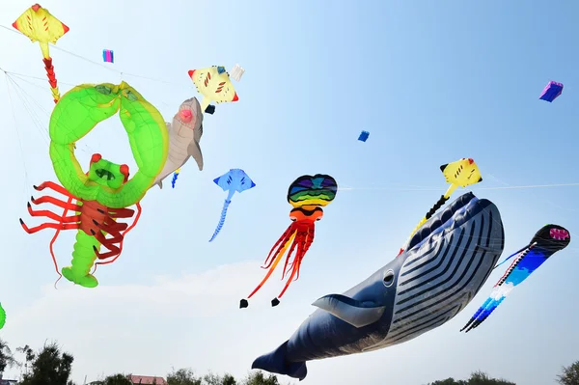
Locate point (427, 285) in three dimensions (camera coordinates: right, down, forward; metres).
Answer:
(1.88, 1.26, 6.43)

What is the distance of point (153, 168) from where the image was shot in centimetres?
720

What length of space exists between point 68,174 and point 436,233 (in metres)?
5.59

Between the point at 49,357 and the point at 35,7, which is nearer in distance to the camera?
the point at 35,7

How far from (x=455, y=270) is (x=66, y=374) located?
2230cm

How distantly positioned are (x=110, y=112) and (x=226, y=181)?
7.72 ft

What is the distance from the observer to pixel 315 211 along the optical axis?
796 cm

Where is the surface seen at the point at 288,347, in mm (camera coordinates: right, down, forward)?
(-28, 3018, 9172)

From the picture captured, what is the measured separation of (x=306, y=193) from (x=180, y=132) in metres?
2.21

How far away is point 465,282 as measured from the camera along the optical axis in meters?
6.24

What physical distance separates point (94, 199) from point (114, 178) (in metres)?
0.44

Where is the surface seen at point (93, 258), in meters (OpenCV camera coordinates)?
(-3.33, 1.11, 8.01)

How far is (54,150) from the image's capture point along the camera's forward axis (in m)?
7.19

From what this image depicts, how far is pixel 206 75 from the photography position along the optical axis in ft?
26.3

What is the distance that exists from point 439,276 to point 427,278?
7.1 inches

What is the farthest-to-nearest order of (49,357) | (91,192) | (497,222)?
(49,357) → (91,192) → (497,222)

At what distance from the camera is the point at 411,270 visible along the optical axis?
6656 mm

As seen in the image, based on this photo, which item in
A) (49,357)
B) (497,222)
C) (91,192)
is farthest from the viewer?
(49,357)

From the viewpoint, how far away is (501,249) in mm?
6270

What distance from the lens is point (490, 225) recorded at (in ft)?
20.4

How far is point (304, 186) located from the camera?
769 cm

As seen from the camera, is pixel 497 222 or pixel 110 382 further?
pixel 110 382

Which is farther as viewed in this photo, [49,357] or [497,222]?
[49,357]
